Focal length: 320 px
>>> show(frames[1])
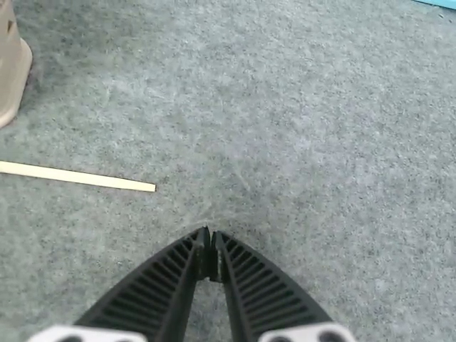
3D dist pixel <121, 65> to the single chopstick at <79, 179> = 8.5 cm
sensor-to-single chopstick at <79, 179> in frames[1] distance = 17.6 cm
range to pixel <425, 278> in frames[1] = 22.7 cm
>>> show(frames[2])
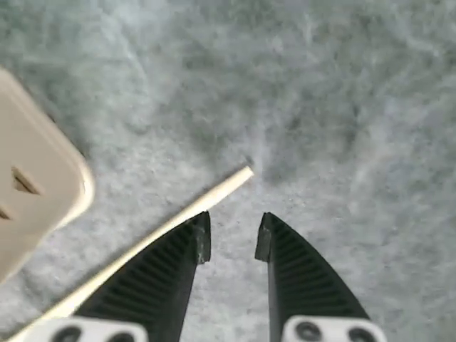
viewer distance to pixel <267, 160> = 13.8 cm
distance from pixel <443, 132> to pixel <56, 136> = 16.0 cm
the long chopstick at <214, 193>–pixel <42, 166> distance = 7.0 cm
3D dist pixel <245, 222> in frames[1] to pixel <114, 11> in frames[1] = 17.8 cm
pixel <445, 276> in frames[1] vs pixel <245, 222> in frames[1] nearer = Pixel <245, 222> in frames[1]
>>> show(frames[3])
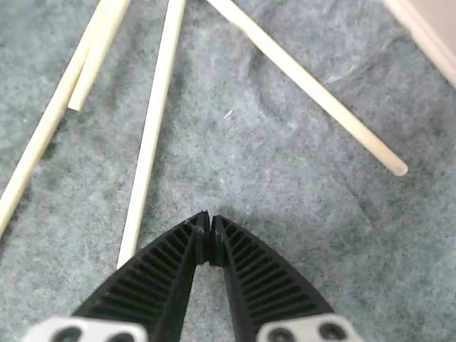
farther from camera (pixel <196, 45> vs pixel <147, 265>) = Pixel <196, 45>
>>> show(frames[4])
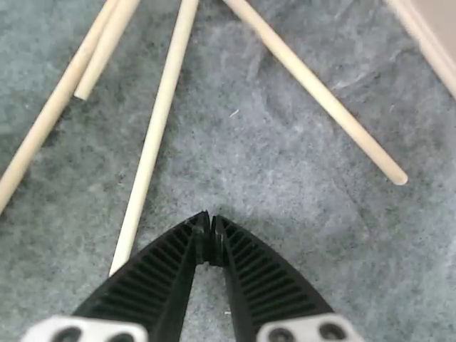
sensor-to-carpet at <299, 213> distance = 13.2 cm
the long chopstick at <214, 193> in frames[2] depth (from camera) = 13.9 cm
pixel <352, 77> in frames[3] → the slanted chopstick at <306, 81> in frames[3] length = 1.8 cm
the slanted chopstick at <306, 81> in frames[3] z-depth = 12.5 cm
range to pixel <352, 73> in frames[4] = 12.7 cm
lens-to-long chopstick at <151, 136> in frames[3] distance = 12.2 cm
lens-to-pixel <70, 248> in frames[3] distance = 12.8 cm
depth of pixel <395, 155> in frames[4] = 13.3 cm
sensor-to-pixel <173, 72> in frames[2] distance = 12.7 cm
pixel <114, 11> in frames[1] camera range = 23.4 cm
